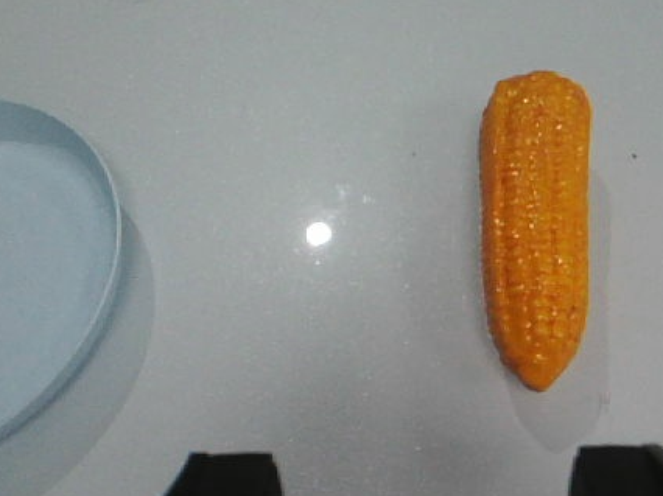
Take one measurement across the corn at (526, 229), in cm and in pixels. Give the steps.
Actual size ~ 3.9 cm
Edge pixels: (483, 229), (587, 231)
Size in pixels = sqrt((587 - 483)**2 + (231 - 229)**2) = 104 px
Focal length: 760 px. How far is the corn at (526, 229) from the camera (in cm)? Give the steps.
Depth = focal length * actual size / size in pixels = 760 * 3.9 / 104 = 28.5 cm
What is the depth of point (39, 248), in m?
0.345
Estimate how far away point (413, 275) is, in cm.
32.6
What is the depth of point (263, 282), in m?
0.330
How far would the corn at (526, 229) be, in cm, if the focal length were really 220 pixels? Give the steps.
Depth = focal length * actual size / size in pixels = 220 * 3.9 / 104 = 8.2 cm
